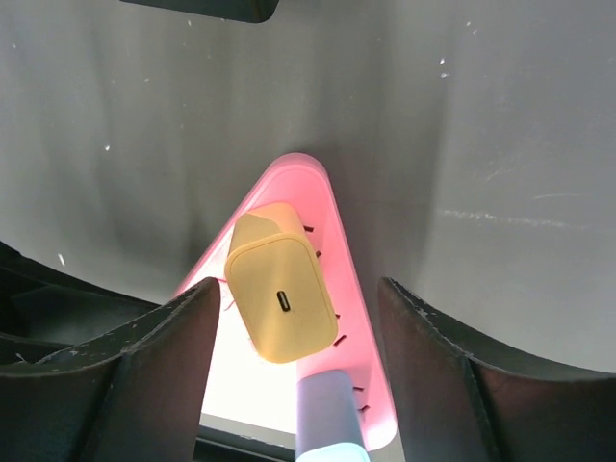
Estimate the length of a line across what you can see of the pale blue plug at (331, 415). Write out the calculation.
Real size ≈ 2.6 cm
Edges: (297, 415), (358, 415)
Apparent size = 358 - 297 = 61 px
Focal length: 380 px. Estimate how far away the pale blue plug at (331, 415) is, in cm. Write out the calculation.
Distance from the camera = focal length × real size / apparent size = 380 × 2.6 / 61 = 16.2 cm
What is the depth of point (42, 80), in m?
0.194
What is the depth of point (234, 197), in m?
0.193
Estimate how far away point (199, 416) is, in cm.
11.9
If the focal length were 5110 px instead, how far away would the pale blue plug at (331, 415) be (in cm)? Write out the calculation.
Distance from the camera = focal length × real size / apparent size = 5110 × 2.6 / 61 = 217.8 cm
